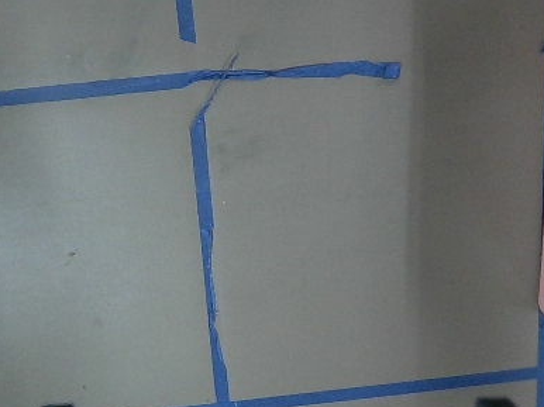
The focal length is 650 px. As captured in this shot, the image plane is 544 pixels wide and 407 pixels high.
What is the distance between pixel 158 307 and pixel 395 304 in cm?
16.7

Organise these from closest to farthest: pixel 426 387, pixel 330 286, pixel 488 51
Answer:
pixel 488 51 < pixel 330 286 < pixel 426 387

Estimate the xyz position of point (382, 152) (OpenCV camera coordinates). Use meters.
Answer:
(0.074, -0.034, 0.444)

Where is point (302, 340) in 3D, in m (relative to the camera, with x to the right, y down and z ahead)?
(0.021, 0.097, 0.472)

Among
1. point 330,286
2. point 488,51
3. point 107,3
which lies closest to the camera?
point 107,3

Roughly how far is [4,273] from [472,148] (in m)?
0.327

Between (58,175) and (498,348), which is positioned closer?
(58,175)

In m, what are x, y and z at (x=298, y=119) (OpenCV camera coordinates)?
(0.017, -0.056, 0.431)

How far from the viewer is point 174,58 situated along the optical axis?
0.410 m

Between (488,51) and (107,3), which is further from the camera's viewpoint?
(488,51)

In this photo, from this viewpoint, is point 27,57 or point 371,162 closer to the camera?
point 27,57

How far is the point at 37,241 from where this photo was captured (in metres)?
0.429

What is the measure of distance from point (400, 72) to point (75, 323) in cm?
27.7

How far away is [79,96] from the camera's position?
409 millimetres

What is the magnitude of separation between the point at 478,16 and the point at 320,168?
140 millimetres

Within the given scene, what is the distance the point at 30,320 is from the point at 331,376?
21.7cm

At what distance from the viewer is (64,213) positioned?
0.427 m

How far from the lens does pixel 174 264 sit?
445 mm

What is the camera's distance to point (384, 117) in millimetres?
438

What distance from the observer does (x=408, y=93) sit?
1.431ft

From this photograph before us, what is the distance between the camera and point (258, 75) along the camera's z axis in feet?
1.378

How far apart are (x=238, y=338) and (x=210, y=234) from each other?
0.080m

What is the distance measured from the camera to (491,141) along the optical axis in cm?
45.2
